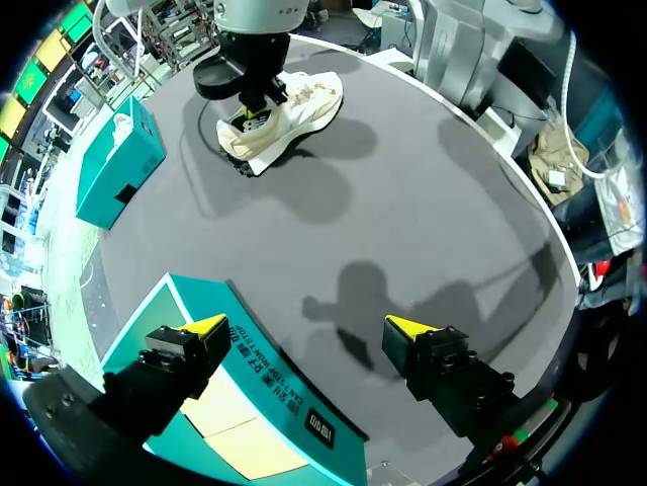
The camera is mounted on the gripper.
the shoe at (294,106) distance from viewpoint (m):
0.313
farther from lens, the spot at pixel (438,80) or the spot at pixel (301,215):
spot at pixel (438,80)
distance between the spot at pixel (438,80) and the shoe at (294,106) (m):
0.638
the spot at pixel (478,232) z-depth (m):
0.300
